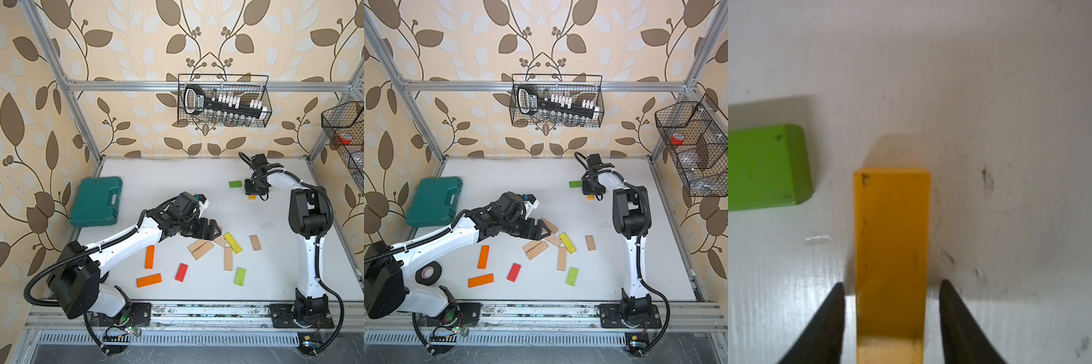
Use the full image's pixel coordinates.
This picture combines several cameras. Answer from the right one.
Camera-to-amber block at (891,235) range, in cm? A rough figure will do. About 7 centimeters.
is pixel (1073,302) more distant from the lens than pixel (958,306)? Yes.
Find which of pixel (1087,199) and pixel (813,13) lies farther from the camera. Pixel (1087,199).
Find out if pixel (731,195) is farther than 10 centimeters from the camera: No.
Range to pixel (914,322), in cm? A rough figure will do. About 8 centimeters.
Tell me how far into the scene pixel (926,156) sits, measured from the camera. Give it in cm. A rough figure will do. About 9 centimeters.
